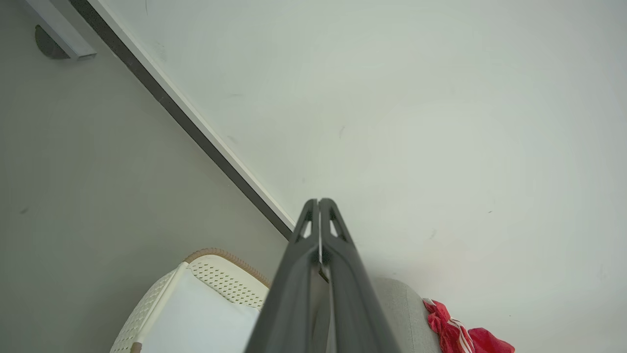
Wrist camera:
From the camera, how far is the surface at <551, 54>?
42.8 centimeters.
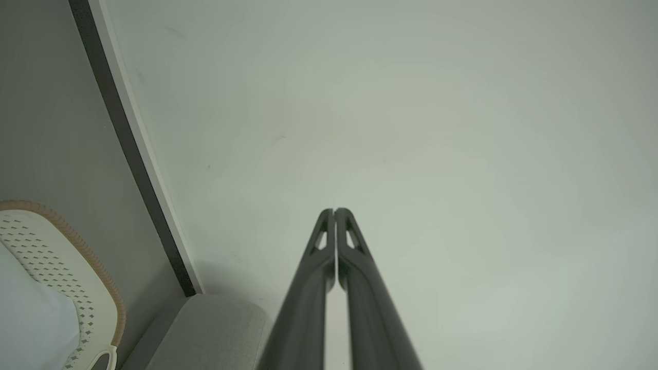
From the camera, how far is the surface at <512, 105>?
51.0 centimeters.
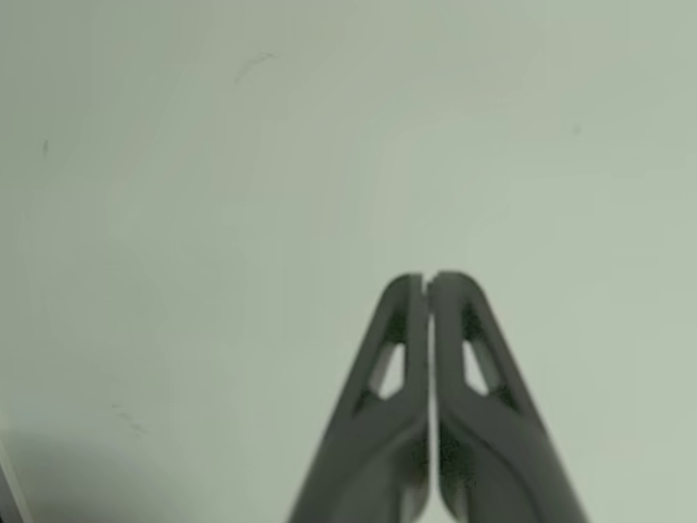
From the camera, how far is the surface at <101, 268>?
68.5 centimeters.
